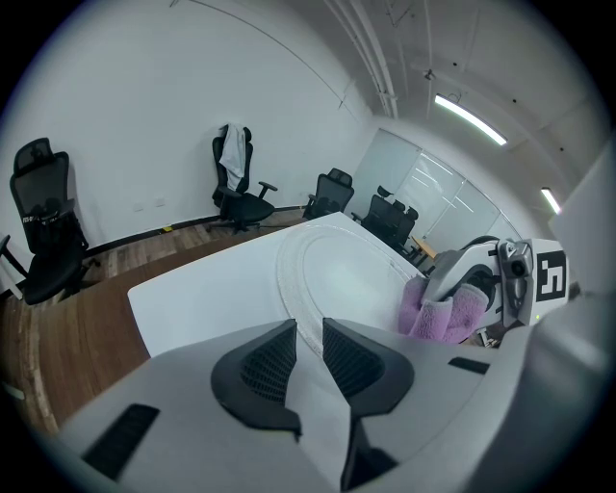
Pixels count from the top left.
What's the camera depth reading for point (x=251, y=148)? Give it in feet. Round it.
Approx. 4 feet
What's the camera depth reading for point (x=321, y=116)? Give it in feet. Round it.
Approx. 6 feet
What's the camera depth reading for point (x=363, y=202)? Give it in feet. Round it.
Approx. 10 feet
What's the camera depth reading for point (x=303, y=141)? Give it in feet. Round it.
Approx. 6 feet
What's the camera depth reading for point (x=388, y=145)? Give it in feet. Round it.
Approx. 8 feet
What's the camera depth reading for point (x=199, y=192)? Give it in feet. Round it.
Approx. 4 feet
